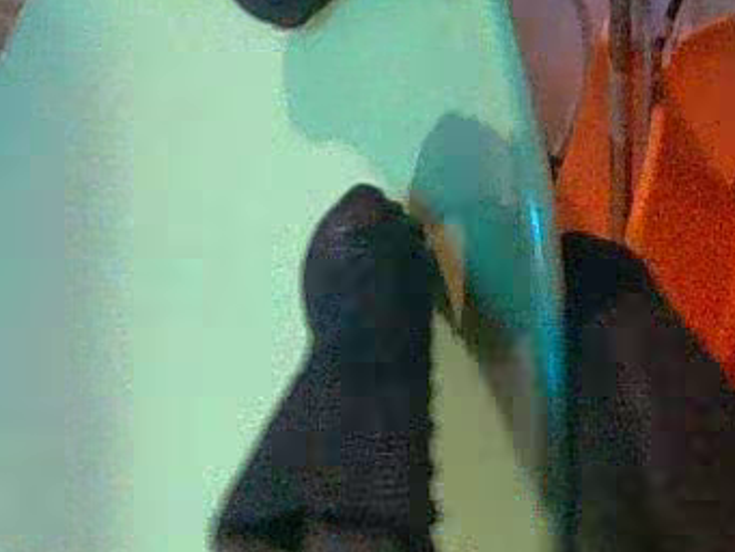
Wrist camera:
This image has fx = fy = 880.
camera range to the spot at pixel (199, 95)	17 cm.
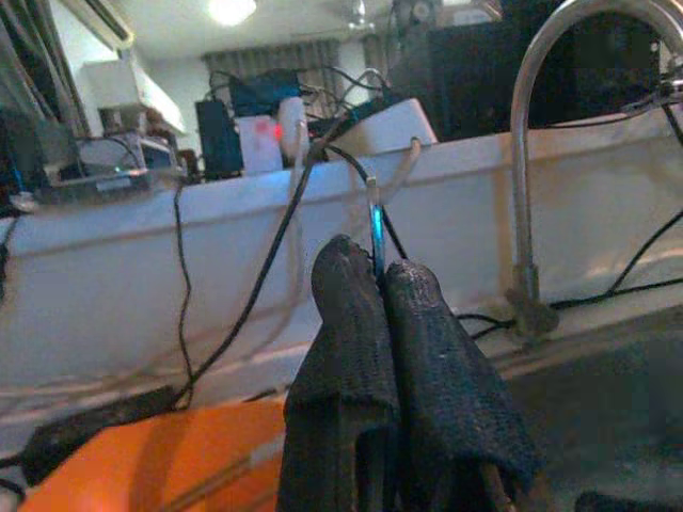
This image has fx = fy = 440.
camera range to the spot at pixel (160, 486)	32 cm.
